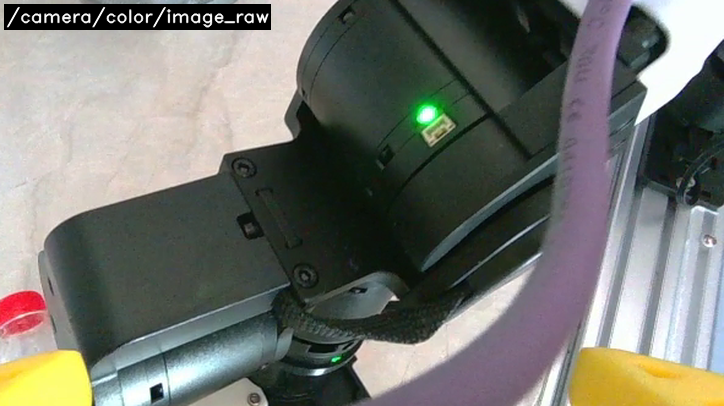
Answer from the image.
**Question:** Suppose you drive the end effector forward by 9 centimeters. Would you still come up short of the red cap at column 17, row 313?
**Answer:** Yes.

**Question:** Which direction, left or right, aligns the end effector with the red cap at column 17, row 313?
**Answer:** Left.

